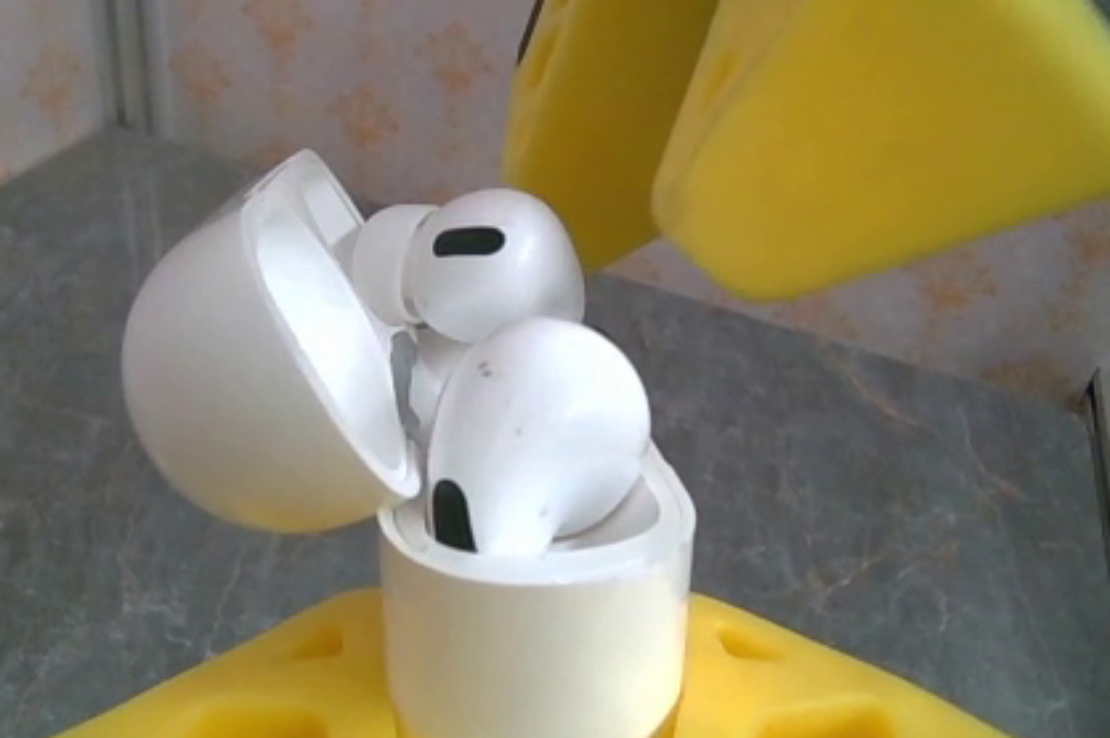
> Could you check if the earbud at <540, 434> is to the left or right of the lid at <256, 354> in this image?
right
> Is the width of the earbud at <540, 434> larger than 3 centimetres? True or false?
false
